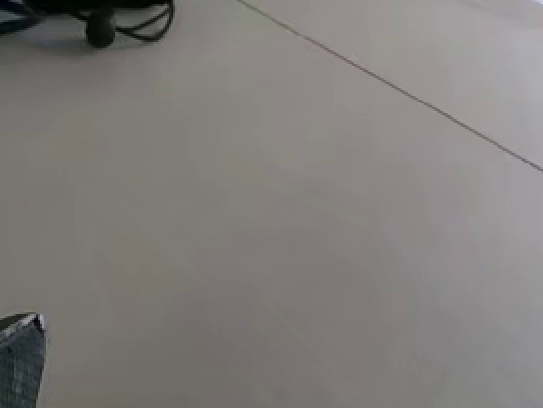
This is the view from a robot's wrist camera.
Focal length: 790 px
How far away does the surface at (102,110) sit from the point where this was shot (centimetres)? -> 32.0
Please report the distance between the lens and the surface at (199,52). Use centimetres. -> 37.0
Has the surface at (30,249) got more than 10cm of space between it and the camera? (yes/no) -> yes
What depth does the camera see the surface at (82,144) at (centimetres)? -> 30.2
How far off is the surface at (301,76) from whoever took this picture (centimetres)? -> 37.7
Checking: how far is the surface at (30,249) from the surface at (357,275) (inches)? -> 4.5
